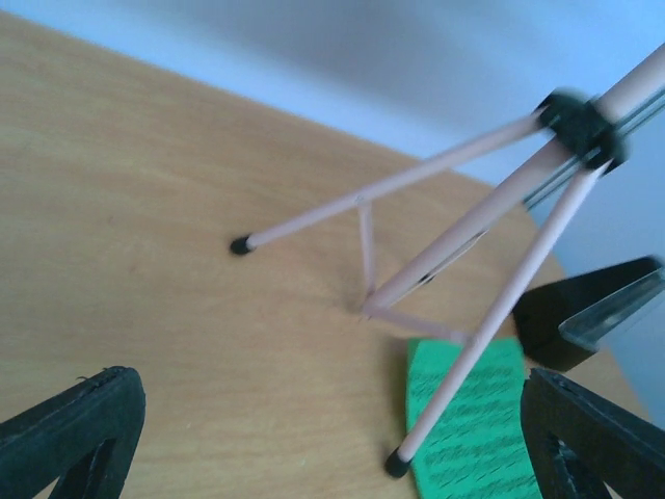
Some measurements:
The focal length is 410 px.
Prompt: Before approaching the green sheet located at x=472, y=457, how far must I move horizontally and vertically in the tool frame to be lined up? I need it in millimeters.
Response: 147 millimeters to the right / 315 millimeters down

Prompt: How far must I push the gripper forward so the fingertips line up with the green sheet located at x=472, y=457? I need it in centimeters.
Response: Approx. 21.7 centimeters

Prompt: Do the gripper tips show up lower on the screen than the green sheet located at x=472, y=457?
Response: No

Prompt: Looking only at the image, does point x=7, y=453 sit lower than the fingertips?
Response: Yes

